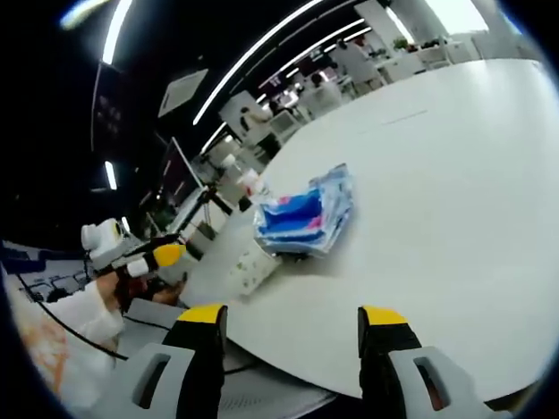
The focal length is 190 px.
closest to lens, the packet at (306, 214) or the surface at (338, 159) - The packet at (306, 214).
range the surface at (301, 145) to the packet at (306, 214) - 61.0 cm.
the surface at (344, 140) distance to camera - 52.2 cm.
range to the surface at (375, 93) - 75.8 cm.
the surface at (272, 78) distance from viewpoint - 306.7 cm.
the surface at (301, 145) minus the surface at (370, 180) depth - 51.3 cm.
